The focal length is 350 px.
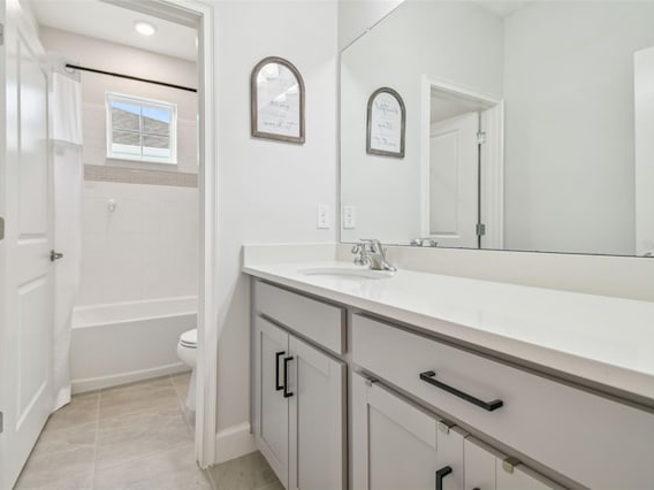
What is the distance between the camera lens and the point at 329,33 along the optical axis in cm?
185

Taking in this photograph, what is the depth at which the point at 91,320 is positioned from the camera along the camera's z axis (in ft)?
8.80

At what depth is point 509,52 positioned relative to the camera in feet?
3.63

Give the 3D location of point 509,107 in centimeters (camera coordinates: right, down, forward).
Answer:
(56, -42, 111)

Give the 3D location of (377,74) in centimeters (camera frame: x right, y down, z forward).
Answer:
(24, -83, 172)

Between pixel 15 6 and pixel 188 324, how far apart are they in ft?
6.55

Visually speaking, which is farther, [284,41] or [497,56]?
[284,41]

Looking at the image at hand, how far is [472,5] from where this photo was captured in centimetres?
126

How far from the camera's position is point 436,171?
1394mm

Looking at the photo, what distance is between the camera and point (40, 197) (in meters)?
1.70

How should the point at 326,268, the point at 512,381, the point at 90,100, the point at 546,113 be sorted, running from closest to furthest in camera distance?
the point at 512,381
the point at 546,113
the point at 326,268
the point at 90,100

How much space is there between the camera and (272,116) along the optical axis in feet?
5.48

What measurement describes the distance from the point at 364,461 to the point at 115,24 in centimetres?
314

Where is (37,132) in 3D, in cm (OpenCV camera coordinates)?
(-136, -53, 162)

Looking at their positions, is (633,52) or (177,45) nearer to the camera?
(633,52)

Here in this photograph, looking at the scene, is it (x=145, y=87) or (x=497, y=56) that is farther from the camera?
(x=145, y=87)

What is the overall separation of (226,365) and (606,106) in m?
1.61

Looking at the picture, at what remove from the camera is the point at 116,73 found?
279cm

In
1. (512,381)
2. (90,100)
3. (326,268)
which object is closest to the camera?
(512,381)

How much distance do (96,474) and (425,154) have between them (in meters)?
1.92

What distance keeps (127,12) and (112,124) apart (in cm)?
85

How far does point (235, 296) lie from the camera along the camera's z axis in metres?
1.61

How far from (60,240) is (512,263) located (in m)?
2.33
